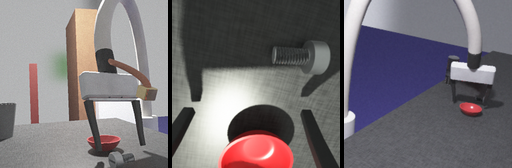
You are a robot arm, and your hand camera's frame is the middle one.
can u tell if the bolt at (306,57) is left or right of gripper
Right.
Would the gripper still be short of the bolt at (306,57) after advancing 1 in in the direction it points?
No.
